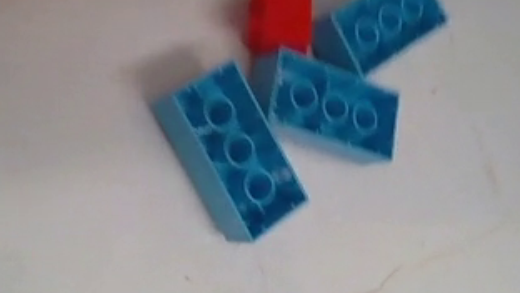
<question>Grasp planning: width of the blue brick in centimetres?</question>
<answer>3.7</answer>
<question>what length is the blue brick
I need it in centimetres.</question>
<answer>6.3</answer>
